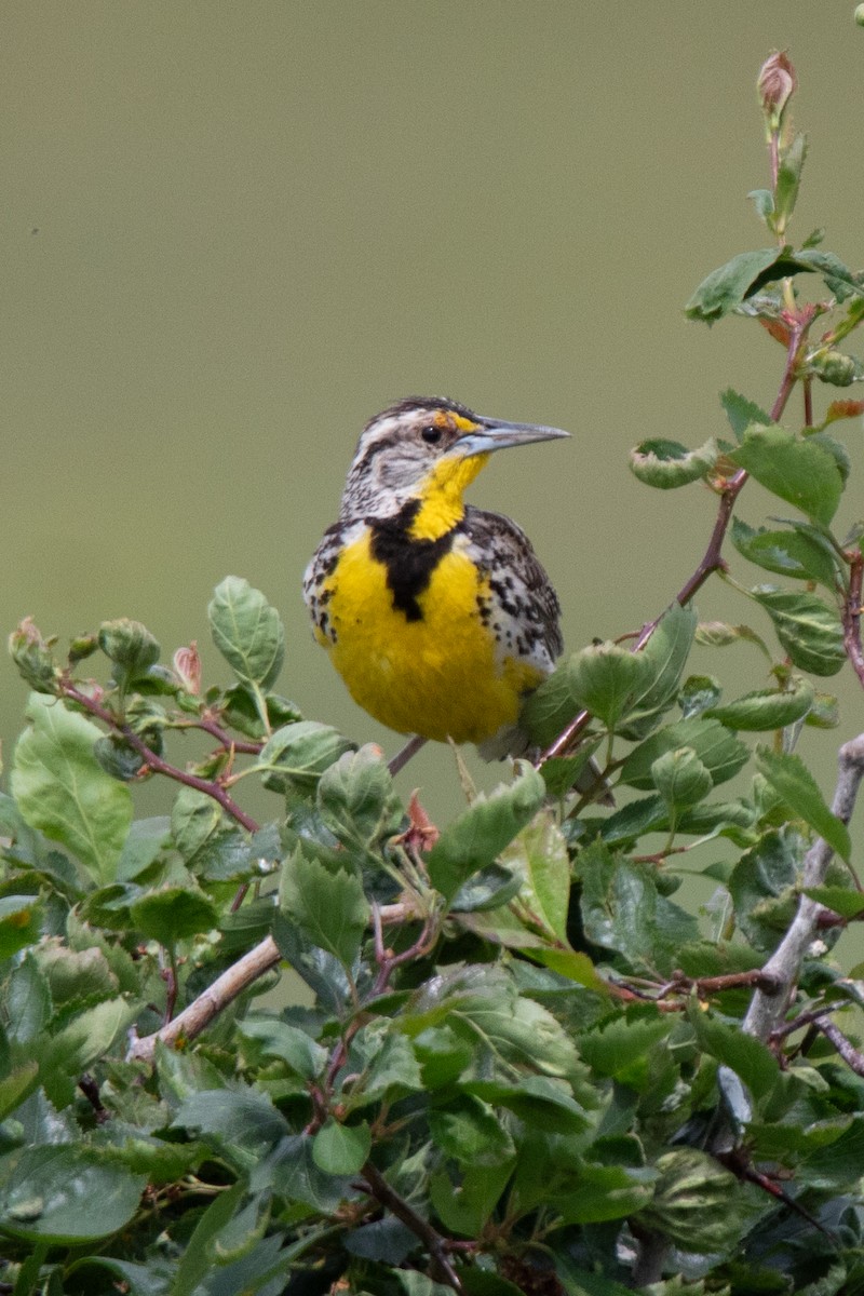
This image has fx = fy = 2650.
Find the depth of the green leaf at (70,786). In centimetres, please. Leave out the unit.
88.2

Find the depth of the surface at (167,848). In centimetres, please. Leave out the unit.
88.5

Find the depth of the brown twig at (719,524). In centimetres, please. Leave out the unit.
86.2

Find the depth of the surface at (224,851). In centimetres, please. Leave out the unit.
86.3

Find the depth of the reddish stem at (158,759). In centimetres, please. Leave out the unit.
88.0

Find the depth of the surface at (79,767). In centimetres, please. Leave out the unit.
88.4

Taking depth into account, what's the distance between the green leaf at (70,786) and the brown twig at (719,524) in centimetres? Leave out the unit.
23.1

